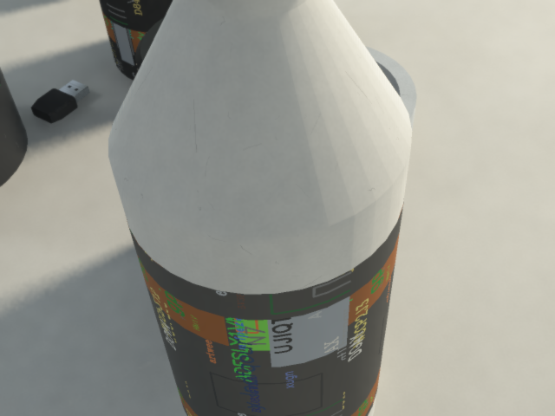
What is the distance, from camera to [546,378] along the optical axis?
24.0cm

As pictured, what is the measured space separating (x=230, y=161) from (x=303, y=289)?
0.112ft

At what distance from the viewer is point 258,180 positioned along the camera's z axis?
0.411ft

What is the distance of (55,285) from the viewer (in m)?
0.28

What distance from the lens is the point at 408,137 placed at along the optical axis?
0.15 meters

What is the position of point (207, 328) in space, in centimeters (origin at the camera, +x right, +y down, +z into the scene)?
(-1.6, 2.8, 15.6)

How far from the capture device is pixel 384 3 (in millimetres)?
424

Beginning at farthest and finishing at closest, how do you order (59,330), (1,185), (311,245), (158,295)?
(1,185) → (59,330) → (158,295) → (311,245)

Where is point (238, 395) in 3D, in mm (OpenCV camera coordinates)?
(-10, 50, 175)

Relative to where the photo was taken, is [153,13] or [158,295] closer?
[158,295]

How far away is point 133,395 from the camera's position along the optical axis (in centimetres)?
24.2

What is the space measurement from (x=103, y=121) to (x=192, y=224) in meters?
0.24

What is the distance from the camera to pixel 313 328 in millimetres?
154

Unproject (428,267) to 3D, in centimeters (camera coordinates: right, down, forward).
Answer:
(6.3, 2.5, 27.7)

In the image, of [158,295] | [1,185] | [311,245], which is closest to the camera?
[311,245]

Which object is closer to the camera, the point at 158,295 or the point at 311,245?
the point at 311,245

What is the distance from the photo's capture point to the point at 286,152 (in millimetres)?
124

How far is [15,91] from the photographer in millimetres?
374

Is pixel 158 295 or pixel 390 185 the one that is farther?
pixel 158 295

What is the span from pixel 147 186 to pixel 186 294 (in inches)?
1.12

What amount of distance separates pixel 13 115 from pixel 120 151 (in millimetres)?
209

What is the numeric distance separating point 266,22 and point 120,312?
6.99 inches
